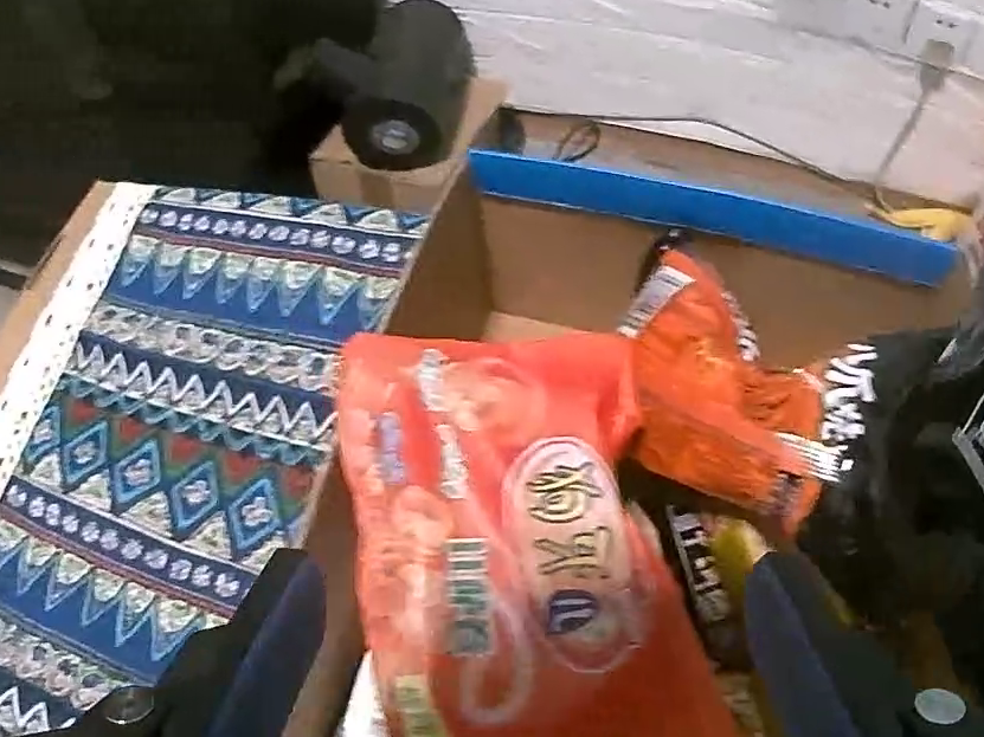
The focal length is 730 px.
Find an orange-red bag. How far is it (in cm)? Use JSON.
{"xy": [532, 641], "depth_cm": 19.1}
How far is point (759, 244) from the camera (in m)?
0.30
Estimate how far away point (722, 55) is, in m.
0.84
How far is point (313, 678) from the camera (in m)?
0.23
